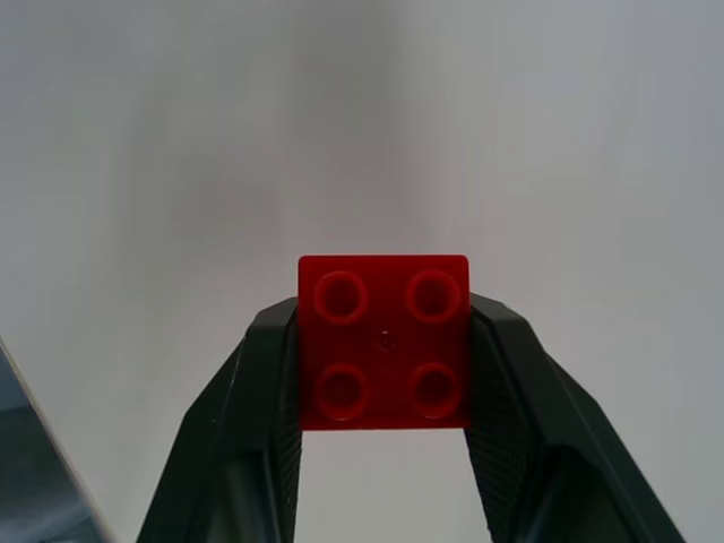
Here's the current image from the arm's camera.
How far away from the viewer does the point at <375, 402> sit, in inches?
3.2 inches
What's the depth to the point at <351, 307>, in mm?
82 millimetres
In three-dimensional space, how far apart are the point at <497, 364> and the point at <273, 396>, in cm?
3.4 centimetres
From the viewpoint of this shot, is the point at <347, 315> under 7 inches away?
yes
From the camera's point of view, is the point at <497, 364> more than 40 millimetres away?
yes
